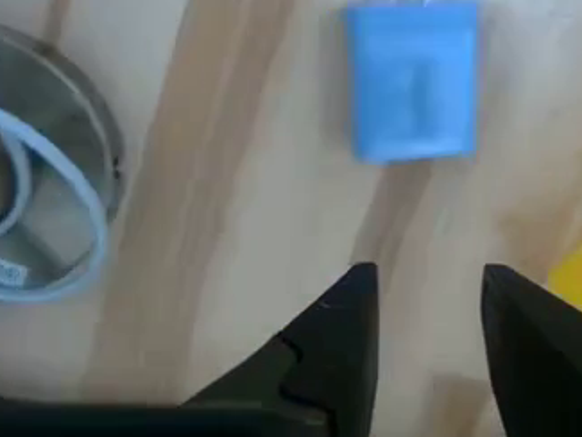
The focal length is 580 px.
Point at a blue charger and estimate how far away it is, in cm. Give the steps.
Position in the image: (414, 36)
Edges: (351, 62), (476, 53)
Span in the image = √((476 - 351)² + (62 - 53)²) = 125 px
Real span ≈ 4.4 cm
Distance = focal length · real span / span in the image = 580 · 4.4 / 125 = 20.4 cm
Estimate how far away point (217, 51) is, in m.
0.215
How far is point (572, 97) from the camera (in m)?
0.241
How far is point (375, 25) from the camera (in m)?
0.193
